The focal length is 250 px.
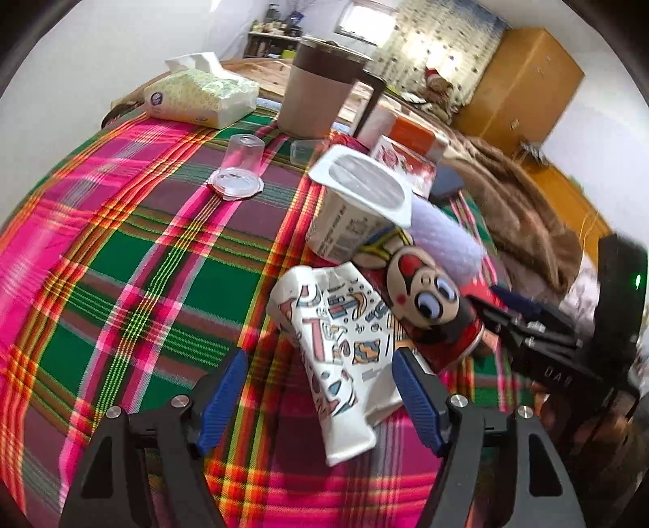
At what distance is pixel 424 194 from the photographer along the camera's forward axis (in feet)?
0.74

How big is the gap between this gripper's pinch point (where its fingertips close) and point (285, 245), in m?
0.08

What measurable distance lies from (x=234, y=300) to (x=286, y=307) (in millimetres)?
46

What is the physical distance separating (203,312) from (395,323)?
10.0 cm

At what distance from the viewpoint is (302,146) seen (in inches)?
8.56

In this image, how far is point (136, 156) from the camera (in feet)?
0.56

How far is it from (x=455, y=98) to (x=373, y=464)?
9.182 ft

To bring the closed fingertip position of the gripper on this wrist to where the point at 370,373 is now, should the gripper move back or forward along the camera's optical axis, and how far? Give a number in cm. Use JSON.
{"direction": "back", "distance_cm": 3.0}

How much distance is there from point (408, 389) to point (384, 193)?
111 millimetres

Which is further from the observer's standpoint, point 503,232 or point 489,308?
point 503,232

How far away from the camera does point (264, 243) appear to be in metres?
0.16

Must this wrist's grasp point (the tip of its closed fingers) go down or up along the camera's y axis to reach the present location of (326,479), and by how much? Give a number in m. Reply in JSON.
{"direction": "down", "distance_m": 0.060}

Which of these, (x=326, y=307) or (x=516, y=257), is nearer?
(x=326, y=307)

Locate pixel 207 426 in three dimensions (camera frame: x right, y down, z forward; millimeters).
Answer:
(-35, 44, 62)

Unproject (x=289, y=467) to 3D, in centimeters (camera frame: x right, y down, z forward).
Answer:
(-1.5, 8.6, 9.4)

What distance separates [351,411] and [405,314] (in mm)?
55

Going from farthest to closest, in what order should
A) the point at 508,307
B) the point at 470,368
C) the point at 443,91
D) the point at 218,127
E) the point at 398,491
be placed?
the point at 443,91 → the point at 218,127 → the point at 508,307 → the point at 470,368 → the point at 398,491

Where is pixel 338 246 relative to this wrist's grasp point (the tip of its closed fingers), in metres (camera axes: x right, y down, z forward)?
(0.011, -0.059, 0.027)

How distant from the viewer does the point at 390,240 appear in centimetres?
13.0

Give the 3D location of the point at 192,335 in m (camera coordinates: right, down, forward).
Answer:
(-0.067, 0.026, 0.115)

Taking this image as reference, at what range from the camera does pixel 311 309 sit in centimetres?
10.3

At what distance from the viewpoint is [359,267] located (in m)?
0.13

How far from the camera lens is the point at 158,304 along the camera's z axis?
0.380 ft

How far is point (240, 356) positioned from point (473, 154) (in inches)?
62.79

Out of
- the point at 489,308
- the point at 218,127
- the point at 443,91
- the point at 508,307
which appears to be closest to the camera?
the point at 489,308

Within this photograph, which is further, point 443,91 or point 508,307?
point 443,91

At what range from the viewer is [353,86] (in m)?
0.23
